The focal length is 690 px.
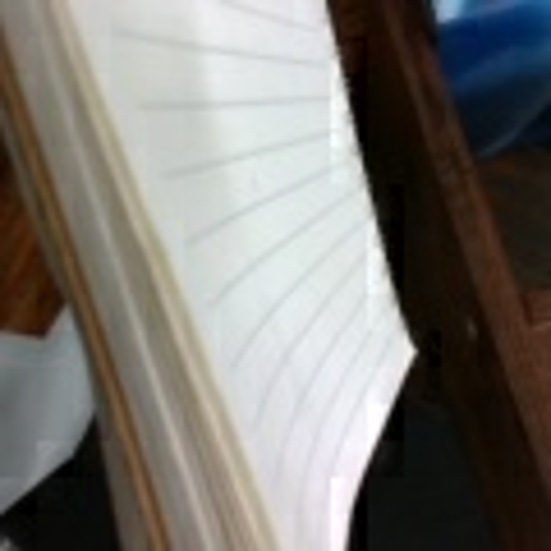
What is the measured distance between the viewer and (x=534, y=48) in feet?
0.872

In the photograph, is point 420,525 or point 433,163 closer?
point 433,163

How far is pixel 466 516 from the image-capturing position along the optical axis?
65.1 cm

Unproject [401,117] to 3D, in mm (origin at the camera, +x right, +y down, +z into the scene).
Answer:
(39, -68, 263)

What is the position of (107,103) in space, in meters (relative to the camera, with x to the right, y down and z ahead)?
(-0.020, -0.020, 0.072)

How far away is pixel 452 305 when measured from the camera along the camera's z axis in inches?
10.86

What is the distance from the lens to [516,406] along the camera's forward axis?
0.736 feet

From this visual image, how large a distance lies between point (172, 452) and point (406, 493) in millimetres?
616

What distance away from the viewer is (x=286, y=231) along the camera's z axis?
124 millimetres

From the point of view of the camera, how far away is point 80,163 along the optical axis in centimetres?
7.2

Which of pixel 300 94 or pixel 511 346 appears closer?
pixel 300 94

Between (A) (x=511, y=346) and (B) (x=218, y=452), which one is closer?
(B) (x=218, y=452)

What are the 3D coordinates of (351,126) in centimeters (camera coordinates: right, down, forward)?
(1.4, -4.6, 18.8)

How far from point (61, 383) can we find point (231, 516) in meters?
0.454

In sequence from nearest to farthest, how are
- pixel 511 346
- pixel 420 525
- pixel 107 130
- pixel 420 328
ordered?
pixel 107 130 → pixel 511 346 → pixel 420 328 → pixel 420 525

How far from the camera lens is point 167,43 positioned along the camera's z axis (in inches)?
3.61

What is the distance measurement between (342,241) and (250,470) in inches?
3.51

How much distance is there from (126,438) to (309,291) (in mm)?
59

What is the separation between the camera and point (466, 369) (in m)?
0.290

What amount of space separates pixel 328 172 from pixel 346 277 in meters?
0.025

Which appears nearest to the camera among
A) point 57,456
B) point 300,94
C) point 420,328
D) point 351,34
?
point 300,94

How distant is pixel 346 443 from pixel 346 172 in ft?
0.240

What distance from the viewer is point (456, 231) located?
23.4 cm
